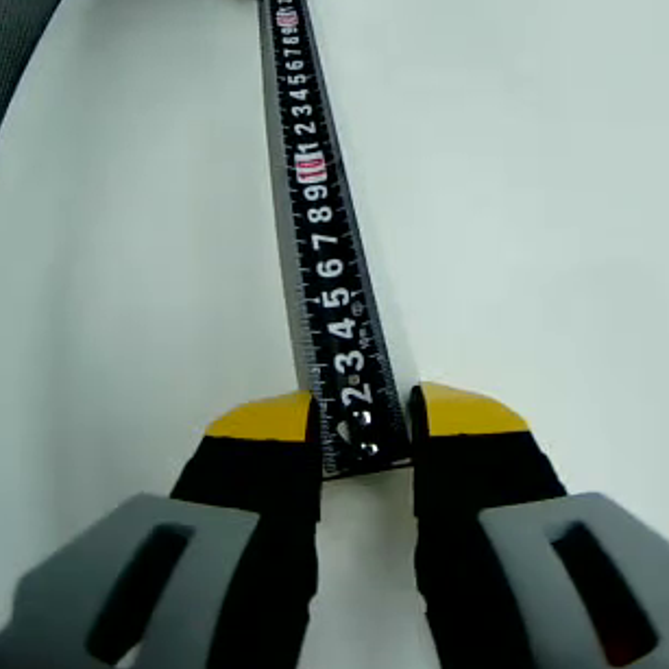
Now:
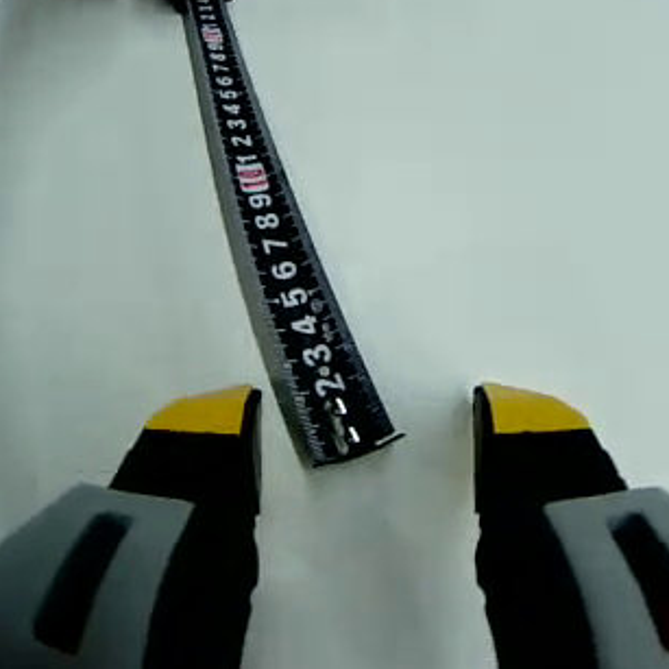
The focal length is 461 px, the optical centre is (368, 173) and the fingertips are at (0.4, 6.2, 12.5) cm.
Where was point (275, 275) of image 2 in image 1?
[320, 273]
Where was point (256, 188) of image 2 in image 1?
[312, 179]
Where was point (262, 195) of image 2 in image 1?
[319, 186]
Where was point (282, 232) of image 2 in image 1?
[333, 227]
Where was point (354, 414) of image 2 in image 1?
[377, 429]
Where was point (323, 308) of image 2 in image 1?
[363, 312]
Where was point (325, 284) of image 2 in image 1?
[368, 286]
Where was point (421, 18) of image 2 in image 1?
[502, 20]
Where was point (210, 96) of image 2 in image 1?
[275, 83]
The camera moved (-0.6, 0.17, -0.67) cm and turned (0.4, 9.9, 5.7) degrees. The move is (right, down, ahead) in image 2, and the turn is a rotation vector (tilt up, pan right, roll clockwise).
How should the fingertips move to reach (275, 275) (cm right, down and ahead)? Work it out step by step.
Same point in image 1: (320, 273)
Lens distortion: small
Corrected for the turn = (320, 273) rotated by (-0.4, -9.9, -5.7) degrees = (248, 288)
Parallax in x = 248 - 275 = -27 px
Pixels from centre = 248 - 368 = -120 px
Depth = (focal length · move right - pixels from centre · move ahead) / parallax = (461 · (-0.6) - (-120) · (-0.67)) / (-27) = (-276.6 - 80.4) / (-27) = -357 / (-27) = 13.2 cm
Right of the camera = (x - centre x) · depth / focal length = (275 - 368) · 13.2 / 461 = -2.7 cm
Down from the camera = (y - centre y) · depth / focal length = (275 - 173) · 13.2 / 461 = 2.9 cm
From the fingertips = (right, down, depth) - fingertips = (-2.7, 2.9, 13.2) - (0.4, 6.2, 12.5) = (-3.1, -3.3, 0.7) cm
Between the fingers? no
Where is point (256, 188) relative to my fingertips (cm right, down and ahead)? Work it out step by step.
Same point in image 1: (312, 179)
Lens distortion: too large to triangulate
Depth by eye ≈ 16.2 cm
Right of the camera = (x - centre x) · depth / focal length = (256 - 368) · 16.2 / 461 = -3.9 cm
Down from the camera = (y - centre y) · depth / focal length = (188 - 173) · 16.2 / 461 = 0.5 cm
From the fingertips = (right, down, depth) - fingertips = (-3.9, 0.5, 16.2) - (0.4, 6.2, 12.5) = (-4.3, -5.7, 3.7) cm
Between the fingers? no
